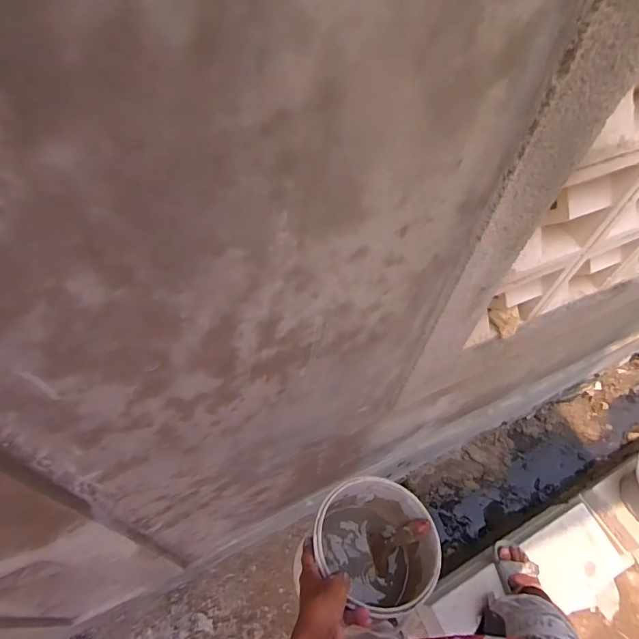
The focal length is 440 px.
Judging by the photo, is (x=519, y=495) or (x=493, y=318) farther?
(x=519, y=495)

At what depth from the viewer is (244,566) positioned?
1.17 metres

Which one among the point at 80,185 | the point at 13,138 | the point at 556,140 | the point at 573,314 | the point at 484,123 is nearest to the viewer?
the point at 13,138

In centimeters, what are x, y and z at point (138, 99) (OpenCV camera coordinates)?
(-9.1, -11.1, 21.9)

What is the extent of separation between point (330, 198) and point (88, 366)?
0.24 m

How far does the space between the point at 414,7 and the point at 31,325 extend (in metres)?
0.31

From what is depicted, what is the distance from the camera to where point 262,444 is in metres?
0.68

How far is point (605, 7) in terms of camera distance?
29.1 centimetres

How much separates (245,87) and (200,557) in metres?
1.08

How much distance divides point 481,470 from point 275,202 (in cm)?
172.3

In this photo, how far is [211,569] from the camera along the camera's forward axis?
3.782 feet

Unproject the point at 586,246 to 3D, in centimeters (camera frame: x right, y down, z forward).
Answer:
(40.2, -10.9, 65.5)

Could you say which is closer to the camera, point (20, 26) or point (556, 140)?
point (20, 26)

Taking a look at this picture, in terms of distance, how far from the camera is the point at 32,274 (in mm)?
263

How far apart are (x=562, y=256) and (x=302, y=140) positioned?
0.52m

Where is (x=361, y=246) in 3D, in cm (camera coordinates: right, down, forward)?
(3.8, -6.6, 39.8)

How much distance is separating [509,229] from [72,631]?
126.5 centimetres

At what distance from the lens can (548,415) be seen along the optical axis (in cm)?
189.9

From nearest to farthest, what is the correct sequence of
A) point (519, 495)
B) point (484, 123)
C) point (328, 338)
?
point (484, 123)
point (328, 338)
point (519, 495)

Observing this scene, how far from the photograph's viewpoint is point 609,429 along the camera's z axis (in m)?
1.90

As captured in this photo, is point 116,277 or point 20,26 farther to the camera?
point 116,277

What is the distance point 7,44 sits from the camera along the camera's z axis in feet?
0.59

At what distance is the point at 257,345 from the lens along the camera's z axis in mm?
447
